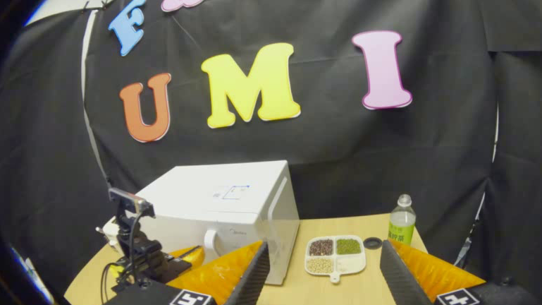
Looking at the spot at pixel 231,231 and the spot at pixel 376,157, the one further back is the spot at pixel 376,157.
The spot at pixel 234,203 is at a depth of four hundred sixty-five millimetres.
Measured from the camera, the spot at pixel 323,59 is six hundred eighty-five millimetres away.
